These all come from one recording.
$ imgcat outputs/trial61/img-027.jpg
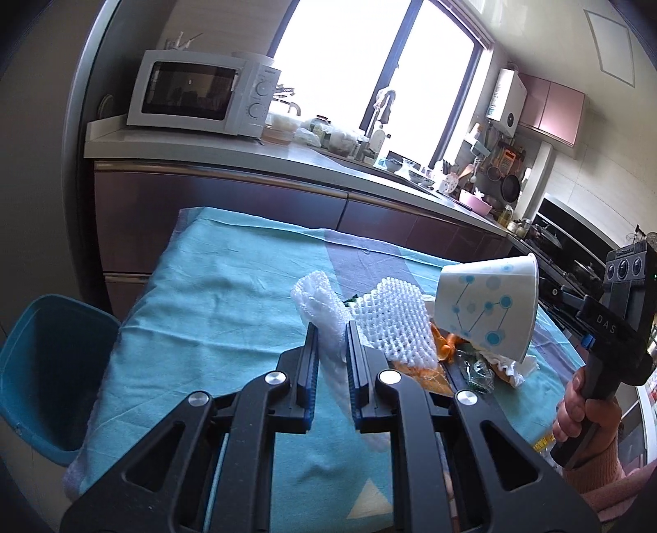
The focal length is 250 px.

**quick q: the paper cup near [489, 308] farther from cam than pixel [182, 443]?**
yep

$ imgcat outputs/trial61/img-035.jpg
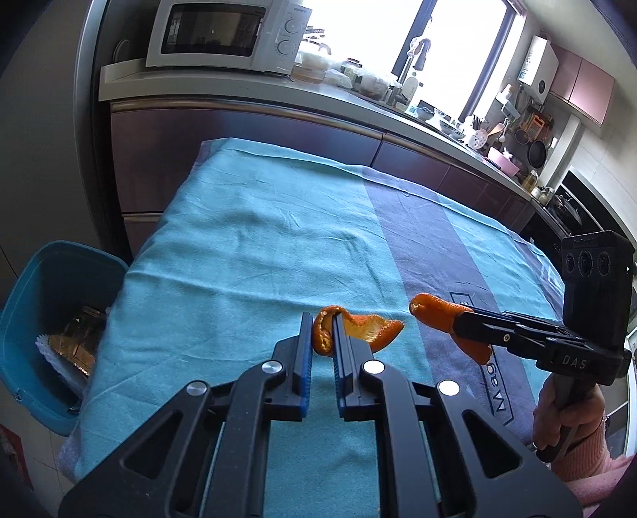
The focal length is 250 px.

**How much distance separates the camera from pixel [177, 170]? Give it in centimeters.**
Roughly 50.3 centimetres.

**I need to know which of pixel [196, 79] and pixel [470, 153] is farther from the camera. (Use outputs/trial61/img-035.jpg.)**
pixel [470, 153]

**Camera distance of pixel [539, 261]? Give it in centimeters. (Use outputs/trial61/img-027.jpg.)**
That's 123.0 centimetres.

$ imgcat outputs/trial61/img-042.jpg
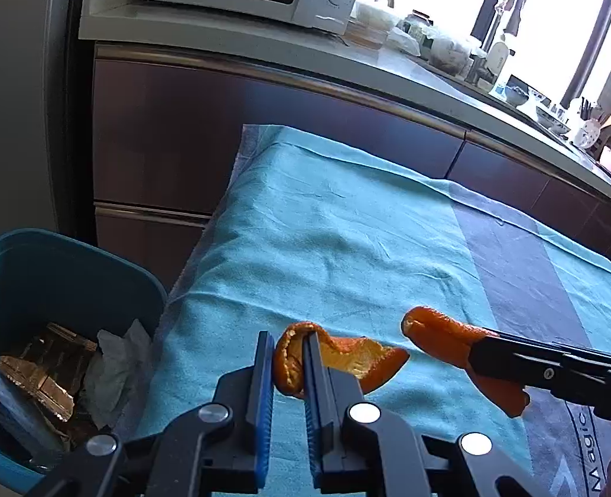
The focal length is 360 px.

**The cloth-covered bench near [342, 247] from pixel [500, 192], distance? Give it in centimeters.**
The distance is about 70.0 centimetres.

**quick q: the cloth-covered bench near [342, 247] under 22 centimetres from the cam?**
nope

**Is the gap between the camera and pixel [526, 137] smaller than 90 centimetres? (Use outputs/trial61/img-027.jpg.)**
nope

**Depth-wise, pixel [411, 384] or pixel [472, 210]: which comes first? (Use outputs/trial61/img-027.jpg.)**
Should be pixel [411, 384].

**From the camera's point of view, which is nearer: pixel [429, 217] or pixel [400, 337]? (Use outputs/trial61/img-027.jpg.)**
Should be pixel [400, 337].

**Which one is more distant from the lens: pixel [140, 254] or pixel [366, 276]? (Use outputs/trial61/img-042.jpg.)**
It would be pixel [140, 254].

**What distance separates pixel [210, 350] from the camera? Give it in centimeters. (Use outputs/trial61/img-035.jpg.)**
Its depth is about 13.1 centimetres.

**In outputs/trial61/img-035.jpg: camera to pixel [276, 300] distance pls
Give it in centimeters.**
Close to 17.2 centimetres.

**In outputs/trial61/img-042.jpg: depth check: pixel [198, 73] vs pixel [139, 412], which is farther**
Pixel [198, 73] is further.

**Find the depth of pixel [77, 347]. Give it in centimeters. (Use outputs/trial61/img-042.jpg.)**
Roughly 30.7 centimetres.

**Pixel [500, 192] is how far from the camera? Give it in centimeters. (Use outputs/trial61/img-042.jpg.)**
About 80.0 centimetres.

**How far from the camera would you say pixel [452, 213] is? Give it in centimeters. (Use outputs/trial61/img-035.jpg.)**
The camera is 41.7 centimetres from pixel [452, 213].

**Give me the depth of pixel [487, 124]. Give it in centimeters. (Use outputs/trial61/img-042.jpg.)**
67.0 centimetres or so.

